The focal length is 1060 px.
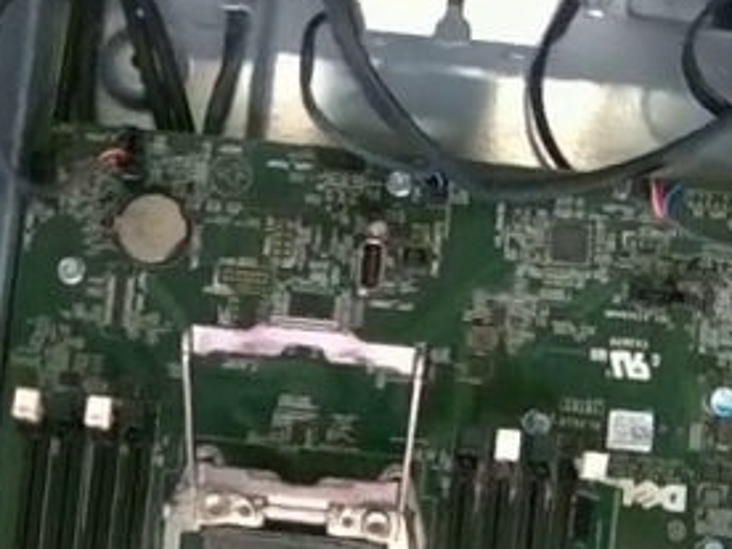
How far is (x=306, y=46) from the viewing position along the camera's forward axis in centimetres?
31.5

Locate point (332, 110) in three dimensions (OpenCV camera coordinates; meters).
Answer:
(-0.010, -0.051, 0.330)

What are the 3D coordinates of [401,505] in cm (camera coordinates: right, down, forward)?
(1.0, 6.5, 29.5)

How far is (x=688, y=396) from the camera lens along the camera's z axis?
30.7 cm

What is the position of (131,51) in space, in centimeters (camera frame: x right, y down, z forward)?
(-7.4, -7.0, 33.4)

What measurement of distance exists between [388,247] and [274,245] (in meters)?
0.034

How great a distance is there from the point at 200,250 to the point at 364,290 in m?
0.050

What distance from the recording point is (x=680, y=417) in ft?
1.007

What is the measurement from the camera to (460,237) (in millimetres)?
313

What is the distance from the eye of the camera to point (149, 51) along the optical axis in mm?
327

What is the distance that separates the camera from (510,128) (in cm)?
32.9

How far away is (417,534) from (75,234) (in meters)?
0.134

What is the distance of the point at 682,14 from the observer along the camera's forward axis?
0.338 meters

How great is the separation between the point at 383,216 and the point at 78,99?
104 mm

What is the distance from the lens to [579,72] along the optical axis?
330mm

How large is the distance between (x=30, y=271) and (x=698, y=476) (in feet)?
0.674

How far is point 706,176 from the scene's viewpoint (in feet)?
1.054

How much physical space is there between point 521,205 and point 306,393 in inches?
3.32
